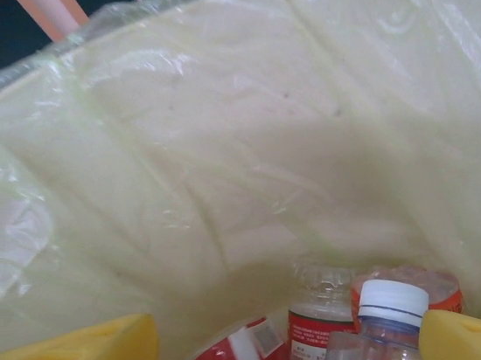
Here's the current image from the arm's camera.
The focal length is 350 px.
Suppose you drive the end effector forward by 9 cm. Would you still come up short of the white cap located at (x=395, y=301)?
no
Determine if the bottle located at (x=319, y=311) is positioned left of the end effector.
no
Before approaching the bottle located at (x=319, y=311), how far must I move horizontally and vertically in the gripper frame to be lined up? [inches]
1.0 in to the right, then 4.0 in down
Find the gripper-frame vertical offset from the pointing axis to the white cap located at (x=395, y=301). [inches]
1.6 in down
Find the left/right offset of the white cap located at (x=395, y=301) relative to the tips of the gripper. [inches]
2.1 in to the right
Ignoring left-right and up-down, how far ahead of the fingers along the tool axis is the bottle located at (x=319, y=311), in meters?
approximately 0.114 m
